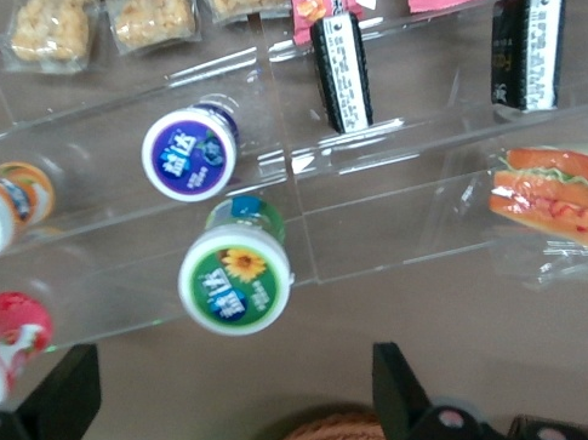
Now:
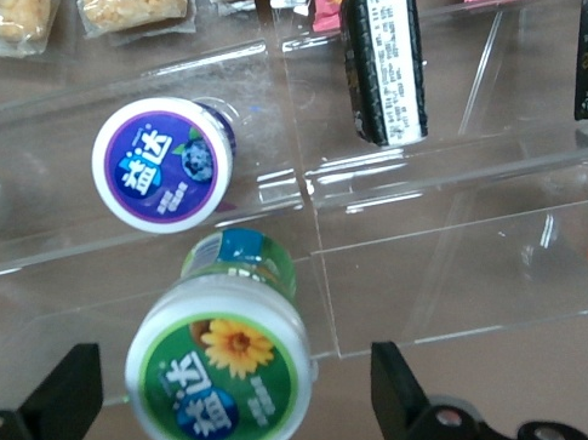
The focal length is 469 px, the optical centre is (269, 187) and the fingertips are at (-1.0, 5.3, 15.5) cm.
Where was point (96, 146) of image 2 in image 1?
[144, 145]
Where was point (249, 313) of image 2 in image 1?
[250, 244]
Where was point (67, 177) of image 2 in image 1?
[113, 164]
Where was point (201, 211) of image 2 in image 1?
[217, 185]
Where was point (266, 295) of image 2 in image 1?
[260, 234]
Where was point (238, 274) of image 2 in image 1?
[244, 224]
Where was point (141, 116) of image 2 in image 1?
[173, 124]
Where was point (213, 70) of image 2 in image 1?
[218, 79]
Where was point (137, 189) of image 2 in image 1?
[173, 173]
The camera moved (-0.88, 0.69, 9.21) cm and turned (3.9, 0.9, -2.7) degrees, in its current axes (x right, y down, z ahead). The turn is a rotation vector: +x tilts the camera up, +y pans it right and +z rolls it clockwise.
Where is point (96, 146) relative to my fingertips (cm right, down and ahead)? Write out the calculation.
Match in image 1: (144, 145)
Lens distortion: small
With the camera's turn undone = (144, 145) rotated by (-3.9, -0.9, 2.7) degrees = (138, 171)
Parallax in x = 138 − 96 = 42 px
Pixels from centre = 138 − 269 = -131 px
Depth = (focal length × move right − pixels from centre × move ahead) / parallax = (469 × (-0.88) − (-131) × 9.21) / 42 = (-412.72 − (-1206.51)) / 42 = 793.79 / 42 = 18.9 cm
Right of the camera = (x − centre x) × depth / focal length = (96 − 269) × 18.9 / 469 = -7.0 cm
Down from the camera = (y − centre y) × depth / focal length = (146 − 187) × 18.9 / 469 = -1.7 cm
Offset = (right, down, depth) − fingertips = (-7.0, -1.7, 18.9) − (-1.0, 5.3, 15.5) = (-6.0, -7.0, 3.4) cm
Would closing now pinch that exact spot? no
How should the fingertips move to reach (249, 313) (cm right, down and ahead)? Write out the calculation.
Match in image 1: (250, 244)
Lens distortion: small
With the camera's turn undone = (250, 244) rotated by (-3.9, -0.9, 2.7) degrees = (239, 276)
Parallax in y = 276 − 313 = -37 px
Pixels from centre = 276 − 187 = 89 px
Depth = (focal length × move down − pixels from centre × move ahead) / parallax = (469 × 0.69 − 89 × 9.21) / (-37) = (323.61 − 819.69) / (-37) = -496.08 / (-37) = 13.4 cm
Right of the camera = (x − centre x) × depth / focal length = (249 − 269) × 13.4 / 469 = -0.6 cm
Down from the camera = (y − centre y) × depth / focal length = (313 − 187) × 13.4 / 469 = 3.6 cm
Offset = (right, down, depth) − fingertips = (-0.6, 3.6, 13.4) − (-1.0, 5.3, 15.5) = (0.4, -1.7, -2.1) cm
Would closing now pinch that exact spot? no
